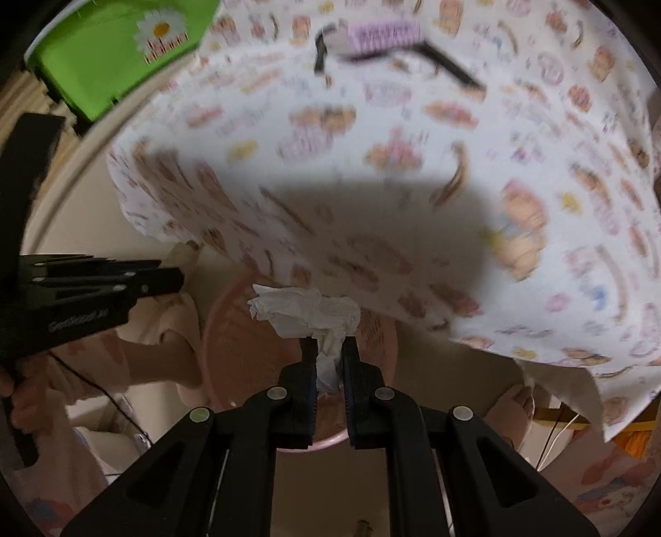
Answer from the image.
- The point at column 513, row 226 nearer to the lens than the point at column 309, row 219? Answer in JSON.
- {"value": true}
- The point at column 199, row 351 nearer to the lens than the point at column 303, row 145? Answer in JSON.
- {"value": false}
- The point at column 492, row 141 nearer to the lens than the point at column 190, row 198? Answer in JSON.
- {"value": true}
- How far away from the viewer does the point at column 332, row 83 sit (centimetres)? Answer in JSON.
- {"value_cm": 13.7}
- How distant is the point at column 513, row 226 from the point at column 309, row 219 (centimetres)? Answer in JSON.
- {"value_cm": 9.0}
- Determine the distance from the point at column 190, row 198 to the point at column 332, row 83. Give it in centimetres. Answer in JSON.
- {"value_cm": 14.0}
